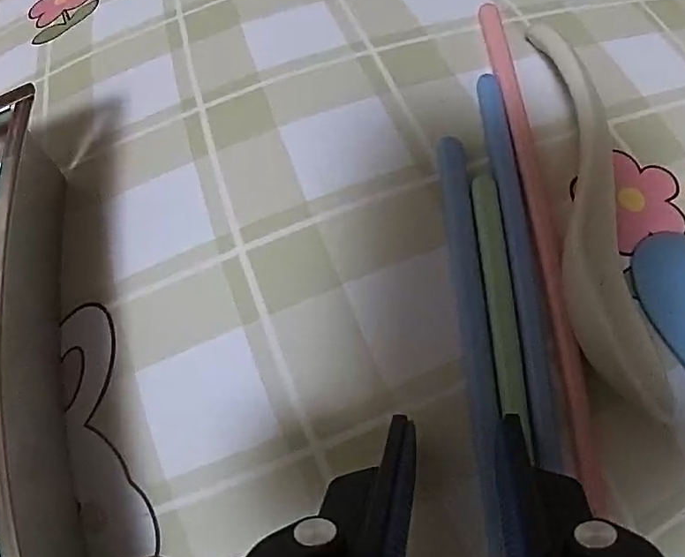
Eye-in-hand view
Q: Would you say point column 180, row 235 is behind point column 297, row 5, depth-wise, from the camera's view? Write 1 for yes and 0 for no.
A: 0
Q: If I drew a straight line from point column 497, row 133 to point column 211, row 246, how long would it be? Answer in a sentence.
A: The distance of point column 497, row 133 from point column 211, row 246 is about 9.7 centimetres.
Q: Work out how far point column 664, row 470 is from the camera's viewpoint. Answer in a sentence.
A: The camera is separated from point column 664, row 470 by 12.2 centimetres.
Q: Give me the range from the camera to point column 497, row 133. Answer in a sentence.
A: The camera's distance to point column 497, row 133 comes out to 16.7 centimetres.
Q: What's the distance between point column 297, row 5 and point column 140, row 249? Answer in a sentence.
A: A string stretched from point column 297, row 5 to point column 140, row 249 would measure 11.8 centimetres.
Q: Say the depth of point column 211, row 246. Answer in a sentence.
A: From the lens, point column 211, row 246 is about 16.1 centimetres away.
Q: how far point column 180, row 235 from point column 575, row 109
Answer in a sentence.
A: The segment joining point column 180, row 235 and point column 575, row 109 has a length of 14.0 centimetres.
Q: Estimate the distance from the camera to point column 575, row 109. Answer in a sentence.
A: The distance between the lens and point column 575, row 109 is 17.4 centimetres.
